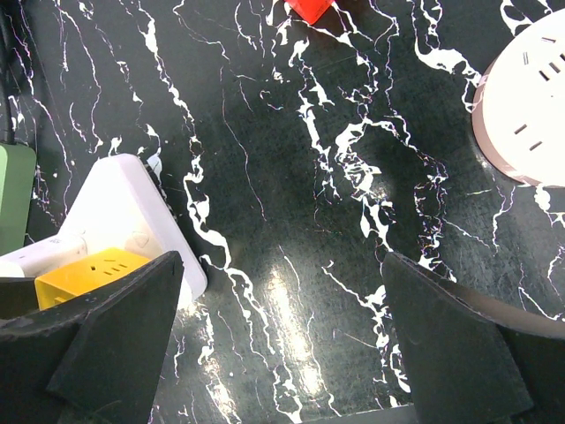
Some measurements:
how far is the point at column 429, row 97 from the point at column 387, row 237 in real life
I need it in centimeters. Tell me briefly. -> Straight line: 10.3 cm.
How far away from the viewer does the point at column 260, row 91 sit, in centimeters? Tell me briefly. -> 27.6 cm.
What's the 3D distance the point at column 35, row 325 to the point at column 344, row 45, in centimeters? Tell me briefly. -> My estimate is 25.3 cm.
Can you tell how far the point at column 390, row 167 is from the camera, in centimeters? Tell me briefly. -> 25.2 cm, roughly.
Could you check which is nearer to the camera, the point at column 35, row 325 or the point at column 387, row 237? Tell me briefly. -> The point at column 35, row 325 is in front.
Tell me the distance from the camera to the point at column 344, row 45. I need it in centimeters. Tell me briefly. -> Depth: 25.4 cm.
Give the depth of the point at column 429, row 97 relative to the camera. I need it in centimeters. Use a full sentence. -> The camera is 24.0 cm from the point at column 429, row 97.
